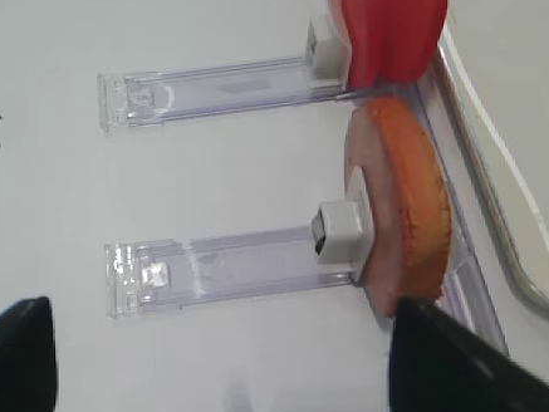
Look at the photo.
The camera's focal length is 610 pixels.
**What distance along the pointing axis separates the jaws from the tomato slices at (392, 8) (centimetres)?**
22.3 centimeters

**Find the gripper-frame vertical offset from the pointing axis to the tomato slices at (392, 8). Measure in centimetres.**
3.6 centimeters up

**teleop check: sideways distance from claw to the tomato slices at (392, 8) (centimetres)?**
9.1 centimeters to the right

